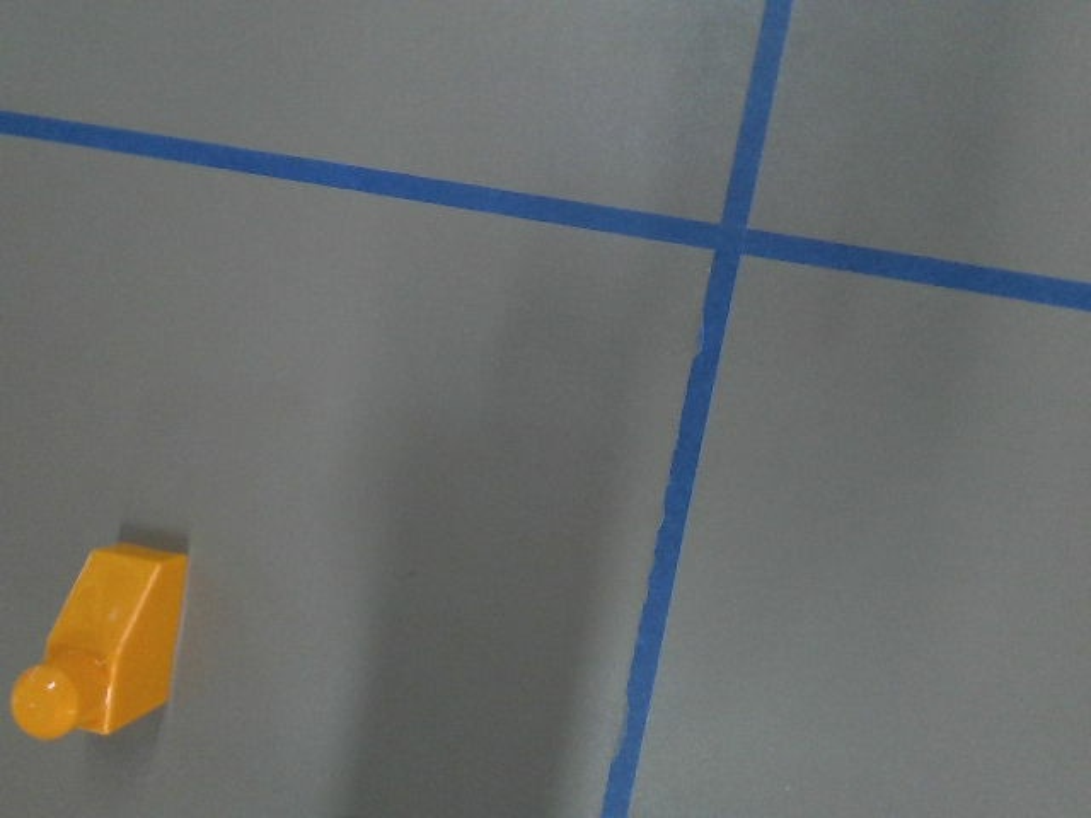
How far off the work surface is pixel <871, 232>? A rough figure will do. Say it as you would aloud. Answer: zero centimetres
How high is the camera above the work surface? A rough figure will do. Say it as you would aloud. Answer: thirty-one centimetres
